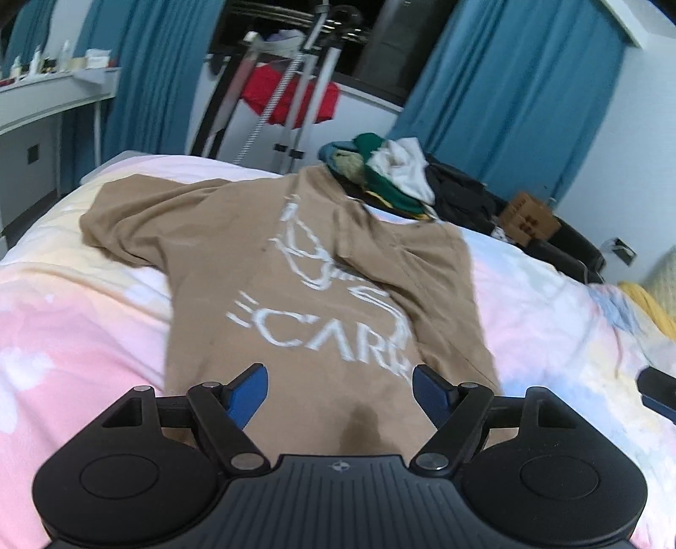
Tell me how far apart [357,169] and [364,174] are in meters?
0.042

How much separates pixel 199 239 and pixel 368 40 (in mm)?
1764

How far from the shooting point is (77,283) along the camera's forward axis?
197 mm

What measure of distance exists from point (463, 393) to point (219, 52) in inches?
72.23

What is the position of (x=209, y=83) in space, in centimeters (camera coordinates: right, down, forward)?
(-70.2, -111.6, 130.4)

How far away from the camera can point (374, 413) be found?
0.700ft

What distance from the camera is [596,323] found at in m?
0.571

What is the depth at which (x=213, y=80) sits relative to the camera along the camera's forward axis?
1.297 m

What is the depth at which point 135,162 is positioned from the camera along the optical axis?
36.2cm

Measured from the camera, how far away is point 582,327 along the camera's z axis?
1.650 ft

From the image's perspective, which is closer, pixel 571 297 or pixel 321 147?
pixel 571 297

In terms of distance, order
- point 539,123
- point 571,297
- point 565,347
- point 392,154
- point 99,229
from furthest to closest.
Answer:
point 539,123, point 392,154, point 571,297, point 565,347, point 99,229

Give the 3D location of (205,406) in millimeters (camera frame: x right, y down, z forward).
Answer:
(-40, 34, 83)

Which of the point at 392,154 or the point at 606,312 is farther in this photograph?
the point at 392,154

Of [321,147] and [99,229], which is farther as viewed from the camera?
[321,147]

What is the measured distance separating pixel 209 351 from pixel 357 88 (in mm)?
1650

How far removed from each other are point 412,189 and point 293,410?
1.148 metres

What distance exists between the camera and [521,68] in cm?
125.2

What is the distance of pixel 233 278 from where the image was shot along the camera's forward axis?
0.850ft

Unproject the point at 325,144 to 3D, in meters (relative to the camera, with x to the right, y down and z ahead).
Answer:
(-0.077, -0.771, 1.510)

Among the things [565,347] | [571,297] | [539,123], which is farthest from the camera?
[539,123]

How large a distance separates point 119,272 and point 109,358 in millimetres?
99

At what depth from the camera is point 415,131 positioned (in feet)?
4.879
